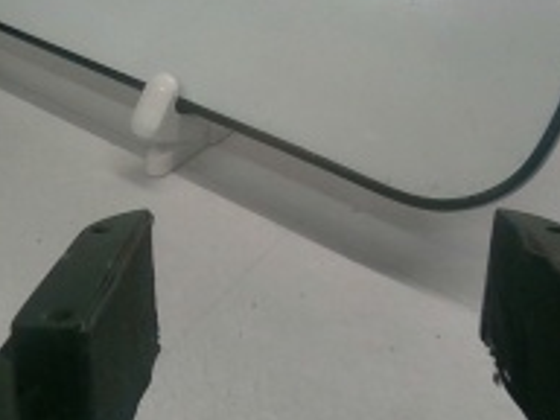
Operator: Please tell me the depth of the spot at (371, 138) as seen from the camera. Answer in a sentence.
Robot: From the viewpoint of this photo, the spot at (371, 138) is 18.7 centimeters away.
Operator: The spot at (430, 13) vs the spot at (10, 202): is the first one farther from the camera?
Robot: no
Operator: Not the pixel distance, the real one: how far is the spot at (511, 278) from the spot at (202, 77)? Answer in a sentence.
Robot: The spot at (202, 77) lies at a distance from the spot at (511, 278) of about 14.3 centimeters.
